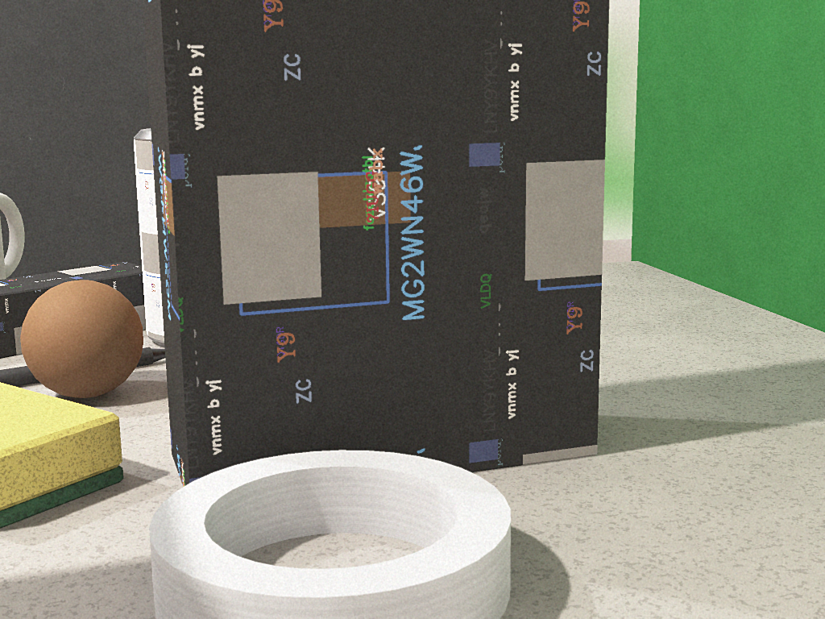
1. What is the distance between the ball at [81, 338] and the spot at [735, 607], measured point to point?
31.3 cm
2. Figure out the depth difference between the spot at [757, 54] and the closer spot at [234, 550]
33.6 cm
3. Depth of the spot at [691, 31] from the viewer?
76.3 cm
4. Need depth of the spot at [735, 607] from the camera.
31.3 cm
5. Quick one: how much further out is the spot at [645, 365] than the ball at [81, 338]?
7.4 cm
6. How much is the distance from the spot at [234, 550] to the spot at [757, 54]?
49.7 cm
7. how far is it the spot at [645, 365] to the spot at [574, 173]
19.0 cm
8. What's the depth of the spot at [10, 463] in this frame?
37.2 cm
